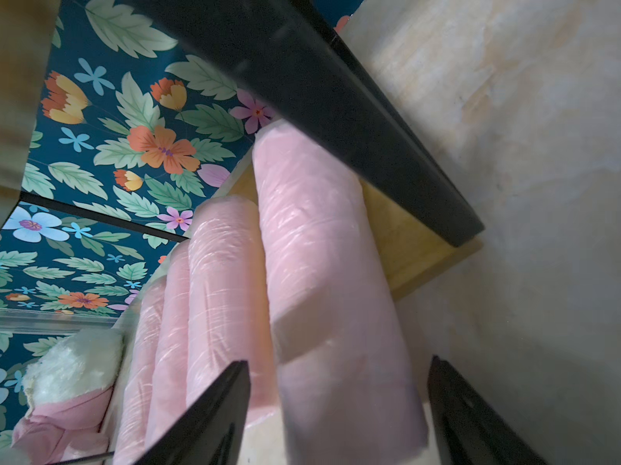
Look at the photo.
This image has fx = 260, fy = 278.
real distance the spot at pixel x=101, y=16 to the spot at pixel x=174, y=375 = 307 mm
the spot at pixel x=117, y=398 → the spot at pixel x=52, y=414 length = 73 mm
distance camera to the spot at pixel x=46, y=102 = 312 mm
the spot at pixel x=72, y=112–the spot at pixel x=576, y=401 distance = 466 mm
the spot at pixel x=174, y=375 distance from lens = 164 mm
